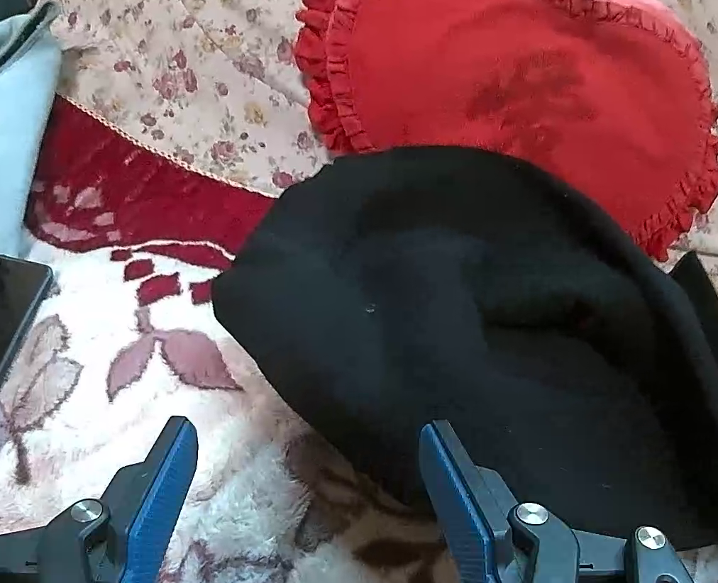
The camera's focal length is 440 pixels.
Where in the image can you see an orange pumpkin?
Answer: There isn't an orange pumpkin in this view.
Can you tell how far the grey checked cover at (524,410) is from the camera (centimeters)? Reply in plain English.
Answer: I can't answer that: there isn't a grey checked cover in the photo.
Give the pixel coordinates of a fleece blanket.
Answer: (240,569)
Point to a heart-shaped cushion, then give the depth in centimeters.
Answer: (511,66), 30.0 cm
